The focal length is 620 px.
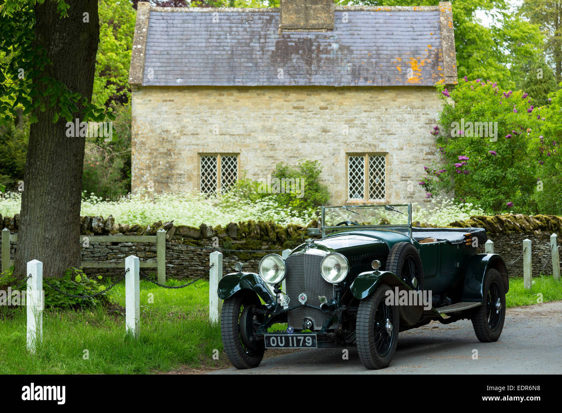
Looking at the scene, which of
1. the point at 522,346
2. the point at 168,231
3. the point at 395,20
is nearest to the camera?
the point at 522,346

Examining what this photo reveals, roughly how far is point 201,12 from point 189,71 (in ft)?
10.4

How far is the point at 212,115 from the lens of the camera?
70.6ft

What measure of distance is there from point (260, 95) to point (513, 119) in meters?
8.33

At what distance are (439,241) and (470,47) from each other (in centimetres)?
2331

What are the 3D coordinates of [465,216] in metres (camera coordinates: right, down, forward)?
(4.89, 0.26, 16.53)

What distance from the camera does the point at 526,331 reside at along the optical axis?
8797 mm

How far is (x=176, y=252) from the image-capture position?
41.7ft

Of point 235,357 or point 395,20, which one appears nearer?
point 235,357

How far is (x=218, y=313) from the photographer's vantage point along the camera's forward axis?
8820 millimetres

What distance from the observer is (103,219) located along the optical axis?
12.9m

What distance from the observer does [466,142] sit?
1991 cm

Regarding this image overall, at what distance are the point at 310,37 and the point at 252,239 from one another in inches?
470

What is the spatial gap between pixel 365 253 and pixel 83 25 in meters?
5.10

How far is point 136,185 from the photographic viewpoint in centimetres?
2131

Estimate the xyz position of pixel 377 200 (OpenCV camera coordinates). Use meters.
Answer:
(3.33, -0.20, 21.45)

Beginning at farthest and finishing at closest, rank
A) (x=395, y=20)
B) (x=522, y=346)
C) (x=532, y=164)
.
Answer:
(x=395, y=20) > (x=532, y=164) > (x=522, y=346)

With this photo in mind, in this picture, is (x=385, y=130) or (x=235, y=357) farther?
(x=385, y=130)

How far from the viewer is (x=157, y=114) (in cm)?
2142

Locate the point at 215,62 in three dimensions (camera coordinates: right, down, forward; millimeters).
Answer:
(-2301, -5051, 21891)

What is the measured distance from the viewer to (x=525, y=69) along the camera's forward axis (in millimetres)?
42875

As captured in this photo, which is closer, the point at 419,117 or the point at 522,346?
the point at 522,346

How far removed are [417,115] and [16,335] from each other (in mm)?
16988
